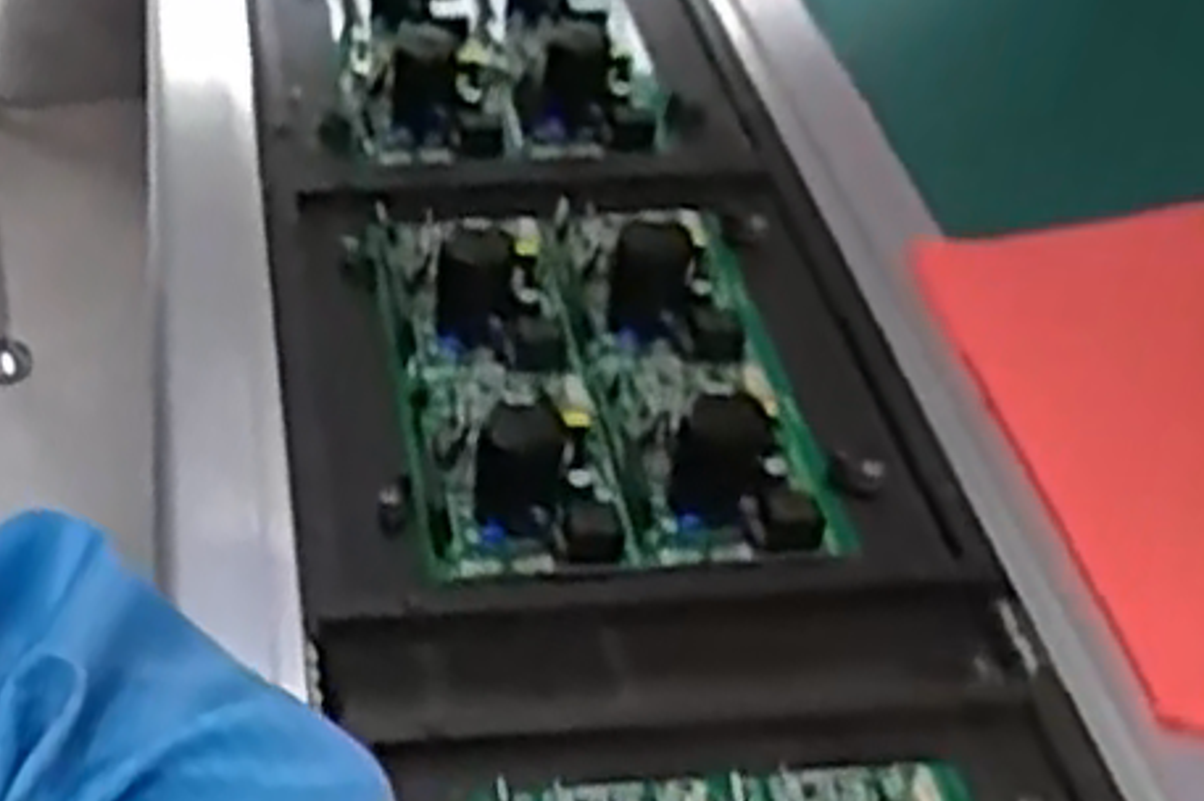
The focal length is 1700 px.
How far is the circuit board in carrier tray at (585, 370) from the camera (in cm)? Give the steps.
Edges: (295, 514), (955, 478)
Actual span: about 25.1 cm
Apparent span = sqrt((955 - 295)^2 + (514 - 478)^2) = 661 px
Depth = focal length * actual span / apparent span = 1700 * 25.1 / 661 = 64.6 cm
